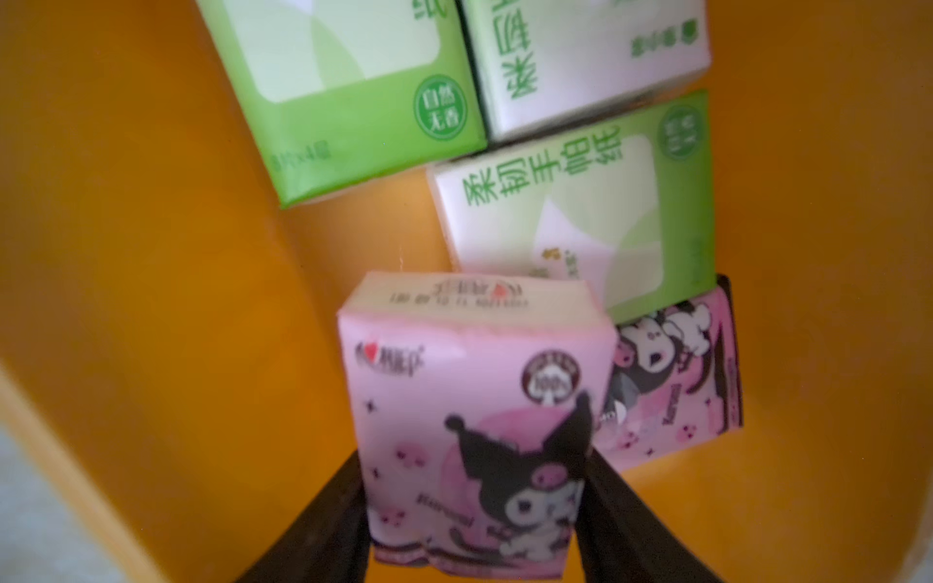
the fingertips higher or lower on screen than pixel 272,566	Higher.
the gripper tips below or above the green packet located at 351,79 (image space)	Below.
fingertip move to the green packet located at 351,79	Left 2.6 centimeters, up 9.4 centimeters and forward 2.1 centimeters.
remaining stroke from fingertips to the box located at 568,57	2.8 centimeters.
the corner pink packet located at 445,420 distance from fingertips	3.7 centimeters.
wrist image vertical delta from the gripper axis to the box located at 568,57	Up 9.9 centimeters.
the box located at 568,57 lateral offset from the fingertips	Right 2.3 centimeters.
